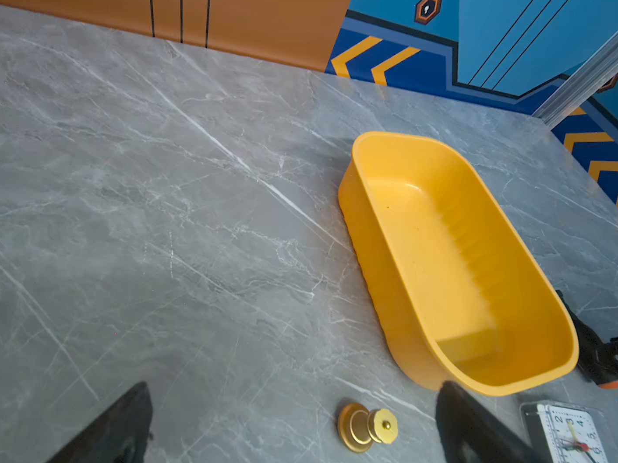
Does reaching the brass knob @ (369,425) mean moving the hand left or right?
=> The brass knob @ (369,425)? right.
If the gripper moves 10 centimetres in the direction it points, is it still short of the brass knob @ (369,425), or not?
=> no
